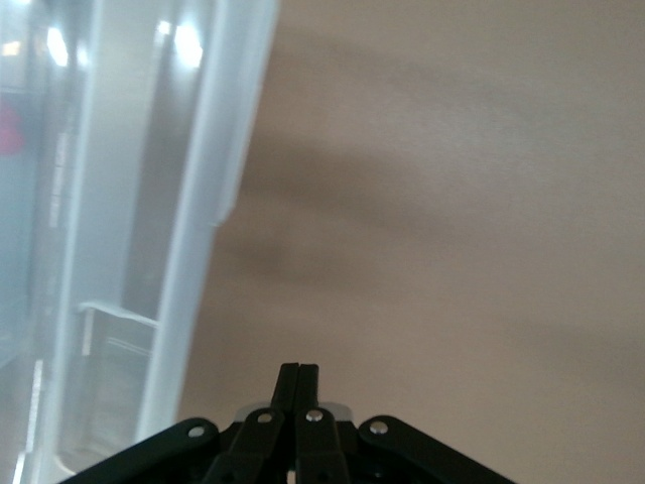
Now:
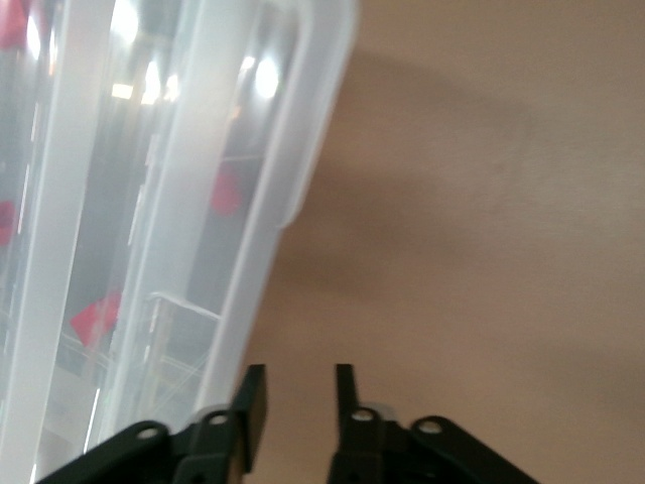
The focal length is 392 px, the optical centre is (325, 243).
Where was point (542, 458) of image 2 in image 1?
[344, 374]
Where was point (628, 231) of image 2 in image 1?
[395, 146]
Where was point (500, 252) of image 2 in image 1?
[284, 174]
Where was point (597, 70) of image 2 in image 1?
out of view
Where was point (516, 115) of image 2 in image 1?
[283, 33]
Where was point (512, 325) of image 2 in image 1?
[303, 246]
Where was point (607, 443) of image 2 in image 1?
[396, 353]
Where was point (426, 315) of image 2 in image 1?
[225, 242]
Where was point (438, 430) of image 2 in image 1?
on the gripper
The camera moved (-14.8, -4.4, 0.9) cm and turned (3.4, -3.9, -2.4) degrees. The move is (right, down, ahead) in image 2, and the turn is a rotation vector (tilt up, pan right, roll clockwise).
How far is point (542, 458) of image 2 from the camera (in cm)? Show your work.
Match in image 1: (344, 374)
Lens distortion: small
Corrected for the turn = (344, 374) rotated by (-3.4, 3.9, 2.4) degrees = (365, 402)
Disparity in x = 365 - 542 = -177 px
Pixels from centre = 365 - 325 = 40 px
Depth = (focal length * move right - pixels from centre * move ahead) / disparity = (392 * (-14.8) - 40 * 0.9) / (-177) = (-5801.6 - 36) / (-177) = -5837.6 / (-177) = 33.0 cm
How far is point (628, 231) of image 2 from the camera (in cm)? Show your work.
Match in image 1: (395, 146)
Lens distortion: small
Corrected for the turn = (395, 146) rotated by (-3.4, 3.9, 2.4) degrees = (425, 173)
Disparity in x = 425 - 628 = -203 px
Pixels from centre = 425 - 325 = 100 px
Depth = (focal length * move right - pixels from centre * move ahead) / disparity = (392 * (-14.8) - 100 * 0.9) / (-203) = (-5801.6 - 90) / (-203) = -5891.6 / (-203) = 29.0 cm
